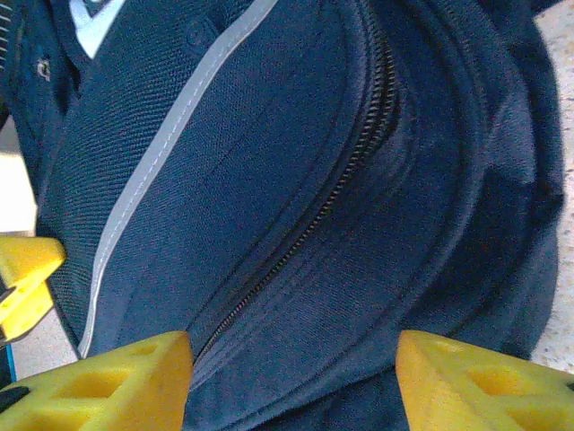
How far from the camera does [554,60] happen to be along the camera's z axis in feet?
0.504

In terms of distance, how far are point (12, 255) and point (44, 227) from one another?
0.038m

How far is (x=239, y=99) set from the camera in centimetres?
11.8

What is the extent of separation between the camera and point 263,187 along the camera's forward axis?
0.118m

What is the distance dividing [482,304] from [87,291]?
0.192 metres

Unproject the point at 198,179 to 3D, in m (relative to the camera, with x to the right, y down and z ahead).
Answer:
(-0.033, -0.015, 0.131)

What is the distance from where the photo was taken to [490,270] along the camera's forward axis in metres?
0.124

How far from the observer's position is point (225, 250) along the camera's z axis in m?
0.128

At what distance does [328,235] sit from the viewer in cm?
11.9

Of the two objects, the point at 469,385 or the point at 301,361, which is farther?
the point at 301,361

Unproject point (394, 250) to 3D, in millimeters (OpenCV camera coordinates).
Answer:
(35, 11, 118)

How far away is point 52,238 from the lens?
220mm

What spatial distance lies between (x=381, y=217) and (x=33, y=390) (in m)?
0.099

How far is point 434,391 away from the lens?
0.232ft

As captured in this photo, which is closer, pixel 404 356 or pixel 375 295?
pixel 404 356

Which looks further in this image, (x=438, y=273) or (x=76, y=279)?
(x=76, y=279)
